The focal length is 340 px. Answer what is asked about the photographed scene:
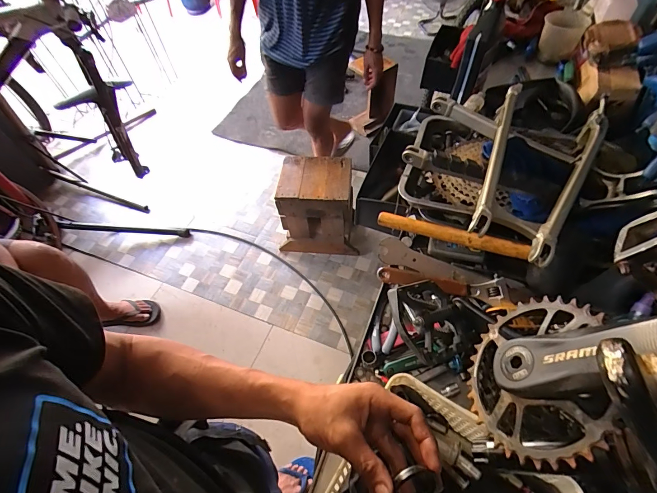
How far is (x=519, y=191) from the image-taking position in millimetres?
583

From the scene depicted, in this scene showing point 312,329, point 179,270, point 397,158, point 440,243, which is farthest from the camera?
point 179,270

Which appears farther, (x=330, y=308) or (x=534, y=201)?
(x=330, y=308)

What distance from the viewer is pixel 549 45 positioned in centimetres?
97.6

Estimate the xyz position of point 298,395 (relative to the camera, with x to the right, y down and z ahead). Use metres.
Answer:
(-0.031, 0.156, 0.362)

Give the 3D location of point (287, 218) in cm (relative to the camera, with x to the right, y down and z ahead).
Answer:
(-18.1, -12.2, 151.1)

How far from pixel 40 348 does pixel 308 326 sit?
1294mm

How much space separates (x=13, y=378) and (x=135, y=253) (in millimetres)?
1741

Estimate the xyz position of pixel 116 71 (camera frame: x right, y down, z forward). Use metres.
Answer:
(-1.255, -1.038, 2.043)

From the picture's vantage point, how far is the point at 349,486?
0.455 meters

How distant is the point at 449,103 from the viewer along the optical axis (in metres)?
0.674

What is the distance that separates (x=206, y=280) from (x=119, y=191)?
3.545 ft

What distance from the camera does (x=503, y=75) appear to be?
0.988m

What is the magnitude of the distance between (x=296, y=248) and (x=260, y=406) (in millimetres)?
1331

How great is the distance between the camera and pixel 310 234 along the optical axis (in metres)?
1.682

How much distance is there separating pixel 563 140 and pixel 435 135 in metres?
0.256

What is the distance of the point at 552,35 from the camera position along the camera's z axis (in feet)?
3.118

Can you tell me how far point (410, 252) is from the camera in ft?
2.011

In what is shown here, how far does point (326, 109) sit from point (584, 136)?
86.1cm

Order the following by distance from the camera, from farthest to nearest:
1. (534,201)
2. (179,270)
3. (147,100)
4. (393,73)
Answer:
(147,100), (393,73), (179,270), (534,201)

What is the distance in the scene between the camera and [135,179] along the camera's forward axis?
7.256 feet

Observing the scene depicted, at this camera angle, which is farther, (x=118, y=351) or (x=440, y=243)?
(x=440, y=243)

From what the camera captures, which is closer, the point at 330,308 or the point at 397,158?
the point at 397,158
